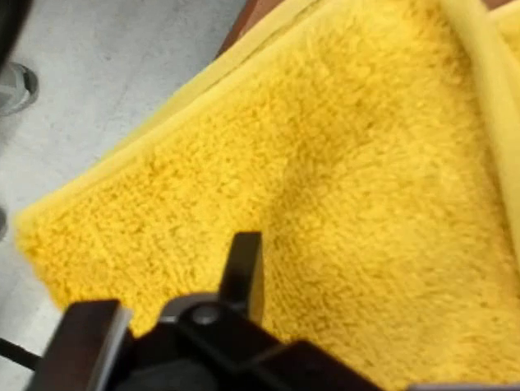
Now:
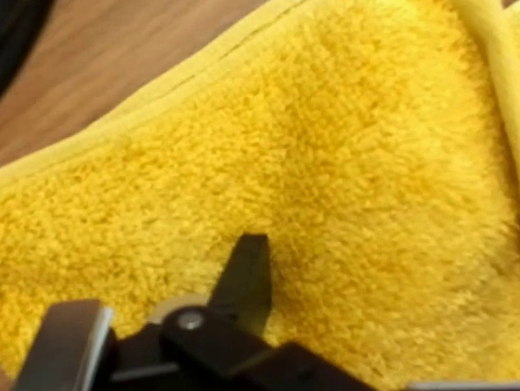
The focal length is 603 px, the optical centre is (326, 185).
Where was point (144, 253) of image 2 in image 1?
moved
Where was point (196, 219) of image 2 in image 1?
moved
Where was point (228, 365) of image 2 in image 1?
on the gripper
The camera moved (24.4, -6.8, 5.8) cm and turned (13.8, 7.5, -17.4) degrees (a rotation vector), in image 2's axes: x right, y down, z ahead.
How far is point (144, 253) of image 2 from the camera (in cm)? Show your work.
In image 1: it moved, so can't triangulate
Estimated depth ≈ 16.2 cm
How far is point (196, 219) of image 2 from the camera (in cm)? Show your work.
In image 1: it moved, so can't triangulate
Estimated depth ≈ 16.5 cm
